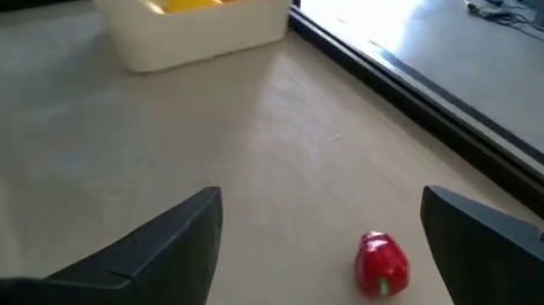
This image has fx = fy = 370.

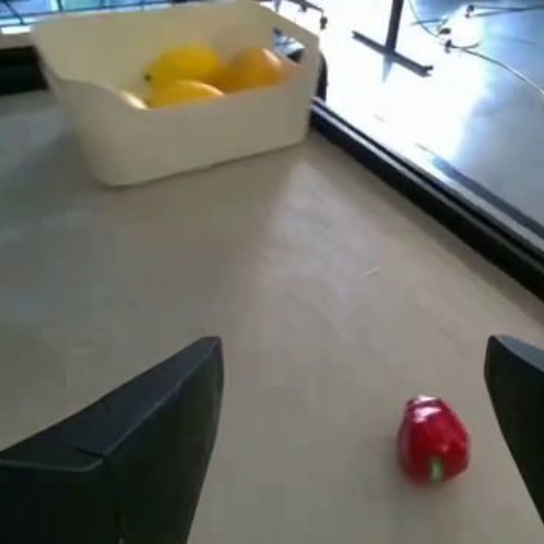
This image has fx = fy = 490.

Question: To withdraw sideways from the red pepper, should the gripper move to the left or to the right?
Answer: left

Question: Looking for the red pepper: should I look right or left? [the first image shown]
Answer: right

